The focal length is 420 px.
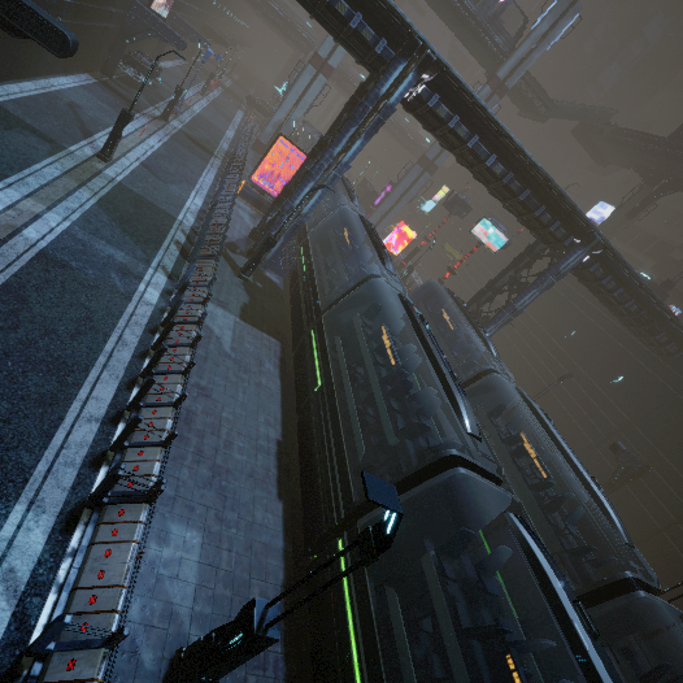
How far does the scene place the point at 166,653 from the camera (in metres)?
7.35

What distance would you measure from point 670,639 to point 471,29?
151ft

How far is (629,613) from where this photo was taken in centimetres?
1189

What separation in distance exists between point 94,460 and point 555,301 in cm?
3960

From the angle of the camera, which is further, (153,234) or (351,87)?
(351,87)

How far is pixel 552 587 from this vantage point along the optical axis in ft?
23.6

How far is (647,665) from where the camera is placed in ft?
65.3

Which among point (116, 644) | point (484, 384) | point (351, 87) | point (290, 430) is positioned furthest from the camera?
point (351, 87)

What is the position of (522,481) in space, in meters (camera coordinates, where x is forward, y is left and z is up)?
(14.70, -5.99, -4.60)

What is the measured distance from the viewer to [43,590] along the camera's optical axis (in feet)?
21.9

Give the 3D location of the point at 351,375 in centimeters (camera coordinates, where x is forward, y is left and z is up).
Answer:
(1390, -28, -109)

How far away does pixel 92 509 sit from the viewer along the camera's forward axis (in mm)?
7879

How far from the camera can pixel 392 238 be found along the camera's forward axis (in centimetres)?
5856

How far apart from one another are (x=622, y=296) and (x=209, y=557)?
26.2 m

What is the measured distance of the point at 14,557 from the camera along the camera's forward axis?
6.66 meters

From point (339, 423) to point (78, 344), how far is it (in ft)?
23.6

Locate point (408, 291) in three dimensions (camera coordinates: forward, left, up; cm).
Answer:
(3824, -599, 470)

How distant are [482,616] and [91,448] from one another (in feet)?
28.0

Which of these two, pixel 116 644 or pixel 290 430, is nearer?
pixel 116 644

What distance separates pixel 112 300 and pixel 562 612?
1270cm

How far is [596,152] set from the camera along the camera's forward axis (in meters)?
48.5

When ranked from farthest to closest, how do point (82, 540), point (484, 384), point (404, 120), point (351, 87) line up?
point (404, 120) > point (351, 87) > point (484, 384) > point (82, 540)

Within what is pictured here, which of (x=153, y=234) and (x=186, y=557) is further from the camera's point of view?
(x=153, y=234)
